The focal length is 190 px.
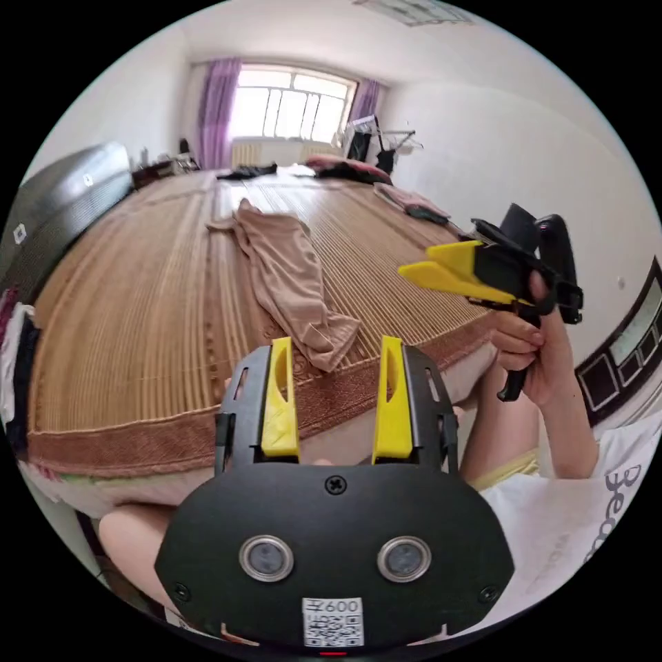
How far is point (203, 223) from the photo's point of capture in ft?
1.669

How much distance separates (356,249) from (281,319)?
1.147ft

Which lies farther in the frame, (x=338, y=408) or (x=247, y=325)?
(x=247, y=325)

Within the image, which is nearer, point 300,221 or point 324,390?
point 324,390

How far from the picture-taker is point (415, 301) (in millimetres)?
437

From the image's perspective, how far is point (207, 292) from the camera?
13.02 inches

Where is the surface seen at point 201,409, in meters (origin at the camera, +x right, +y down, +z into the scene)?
(-0.170, 0.094, 0.205)

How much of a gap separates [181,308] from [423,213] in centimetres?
119.0

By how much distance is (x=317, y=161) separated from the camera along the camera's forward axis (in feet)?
4.468

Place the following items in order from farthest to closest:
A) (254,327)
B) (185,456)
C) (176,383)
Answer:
(254,327) → (176,383) → (185,456)

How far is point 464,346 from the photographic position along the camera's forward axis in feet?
1.240

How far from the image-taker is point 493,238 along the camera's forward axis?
683 millimetres

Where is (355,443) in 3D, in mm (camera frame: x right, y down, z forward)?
(30, 152, 249)

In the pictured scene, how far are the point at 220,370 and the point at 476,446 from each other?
576 millimetres

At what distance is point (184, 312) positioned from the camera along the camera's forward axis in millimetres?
293

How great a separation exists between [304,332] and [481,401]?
0.513 m

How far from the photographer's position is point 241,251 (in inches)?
17.08

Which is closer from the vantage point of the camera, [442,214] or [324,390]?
[324,390]

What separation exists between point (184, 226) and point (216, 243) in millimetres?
232

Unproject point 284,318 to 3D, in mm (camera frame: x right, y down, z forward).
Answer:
(-84, -28, 319)

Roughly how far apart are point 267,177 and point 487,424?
1721 mm

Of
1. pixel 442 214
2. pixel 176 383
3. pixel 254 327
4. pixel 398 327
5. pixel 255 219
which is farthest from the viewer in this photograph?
pixel 442 214

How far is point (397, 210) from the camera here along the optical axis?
90.9 centimetres
